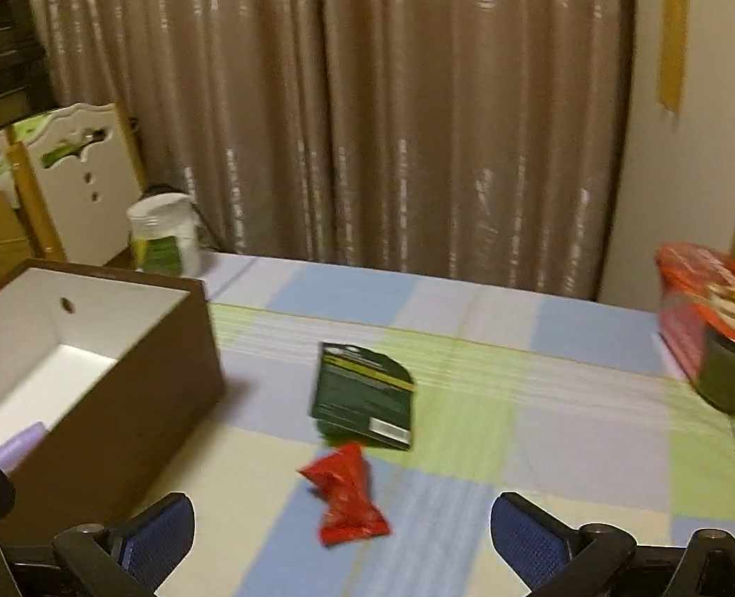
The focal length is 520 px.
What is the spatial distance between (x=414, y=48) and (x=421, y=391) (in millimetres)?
1146

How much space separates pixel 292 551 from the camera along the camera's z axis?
1.074 feet

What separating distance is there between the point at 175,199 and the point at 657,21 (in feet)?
3.229

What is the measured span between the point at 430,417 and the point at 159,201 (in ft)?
1.413

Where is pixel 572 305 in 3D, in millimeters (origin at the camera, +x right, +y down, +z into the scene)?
(239, 3, 579)

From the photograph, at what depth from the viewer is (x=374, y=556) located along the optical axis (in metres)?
0.323

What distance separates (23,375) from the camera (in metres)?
0.487

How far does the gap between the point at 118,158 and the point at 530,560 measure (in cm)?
136.1

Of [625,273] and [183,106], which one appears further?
[183,106]

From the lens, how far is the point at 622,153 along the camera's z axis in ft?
4.095

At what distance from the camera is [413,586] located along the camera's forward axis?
11.90 inches

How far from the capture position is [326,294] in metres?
0.610

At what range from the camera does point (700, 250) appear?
1.667 feet

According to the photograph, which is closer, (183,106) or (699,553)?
(699,553)

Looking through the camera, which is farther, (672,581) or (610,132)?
(610,132)

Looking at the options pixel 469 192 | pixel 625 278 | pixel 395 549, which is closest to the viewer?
pixel 395 549

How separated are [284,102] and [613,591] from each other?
1597 mm

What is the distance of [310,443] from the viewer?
0.416m

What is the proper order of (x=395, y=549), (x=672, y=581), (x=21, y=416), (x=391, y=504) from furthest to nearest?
(x=21, y=416) > (x=391, y=504) > (x=395, y=549) > (x=672, y=581)

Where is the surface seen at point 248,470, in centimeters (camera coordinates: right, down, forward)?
(-9.4, 13.5, 39.1)

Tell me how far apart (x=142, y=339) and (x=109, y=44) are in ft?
5.516

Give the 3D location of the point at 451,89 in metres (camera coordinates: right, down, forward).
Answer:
(0.236, -0.588, 1.374)

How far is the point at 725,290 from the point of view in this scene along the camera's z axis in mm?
433
